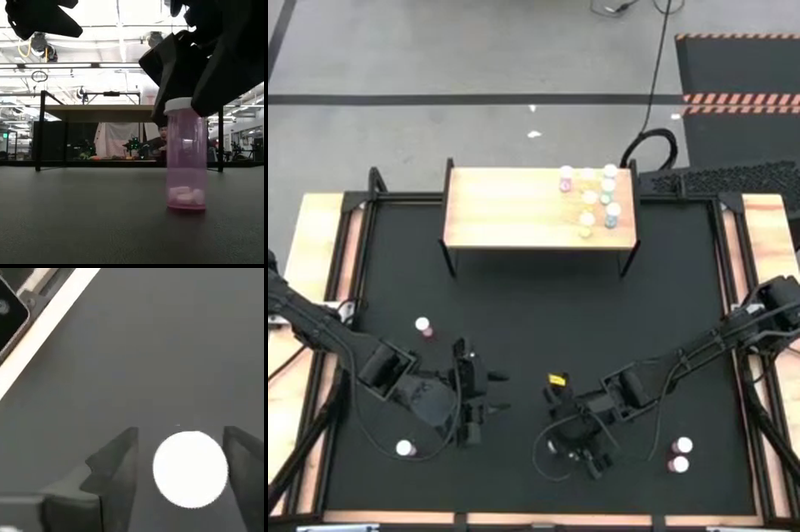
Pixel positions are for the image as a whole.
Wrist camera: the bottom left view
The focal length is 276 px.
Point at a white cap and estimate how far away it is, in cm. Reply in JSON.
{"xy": [190, 469], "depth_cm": 10.0}
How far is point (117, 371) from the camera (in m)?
0.181
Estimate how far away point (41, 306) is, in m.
0.201
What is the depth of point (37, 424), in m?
0.171
